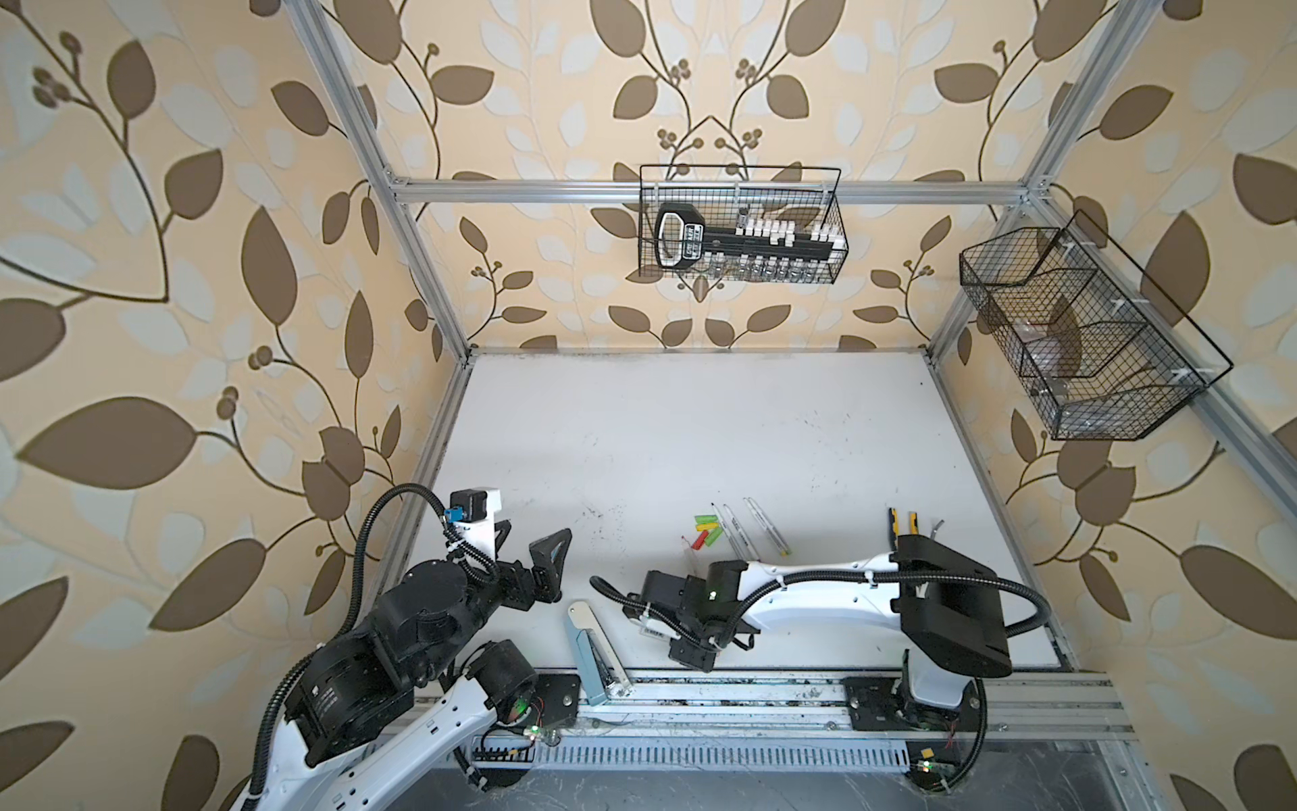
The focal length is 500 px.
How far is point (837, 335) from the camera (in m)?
1.251
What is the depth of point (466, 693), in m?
0.636
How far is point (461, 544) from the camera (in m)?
0.514
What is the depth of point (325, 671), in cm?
43.3
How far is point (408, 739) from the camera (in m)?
0.588
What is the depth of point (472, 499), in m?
0.528
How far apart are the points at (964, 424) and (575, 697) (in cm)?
99.9
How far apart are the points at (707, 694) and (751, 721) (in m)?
0.073
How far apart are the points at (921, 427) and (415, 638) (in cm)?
102.6
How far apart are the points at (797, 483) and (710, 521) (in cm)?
19.5
